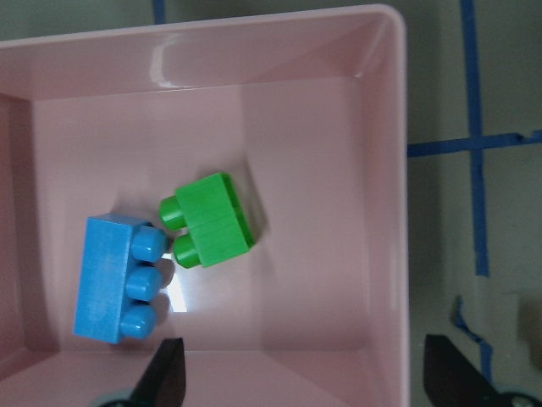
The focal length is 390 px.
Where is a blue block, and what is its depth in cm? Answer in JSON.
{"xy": [119, 281], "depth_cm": 30.1}
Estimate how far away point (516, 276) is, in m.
0.30
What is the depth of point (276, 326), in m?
0.32
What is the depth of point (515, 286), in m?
0.30
